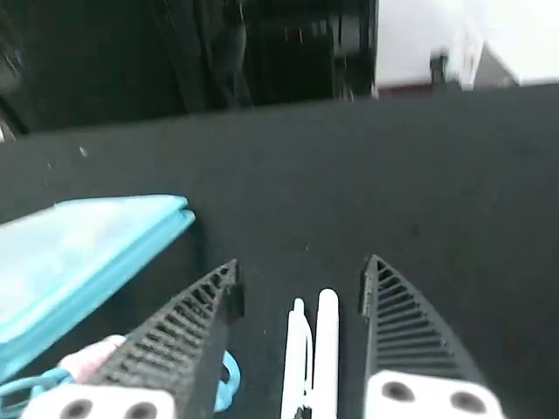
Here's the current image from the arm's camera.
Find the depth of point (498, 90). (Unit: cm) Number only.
40.4
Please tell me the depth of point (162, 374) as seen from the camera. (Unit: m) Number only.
0.082
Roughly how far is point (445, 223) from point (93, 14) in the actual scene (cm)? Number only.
59.6
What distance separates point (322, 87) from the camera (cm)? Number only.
167.2
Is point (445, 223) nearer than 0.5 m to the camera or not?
yep
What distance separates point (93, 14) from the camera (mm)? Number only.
595
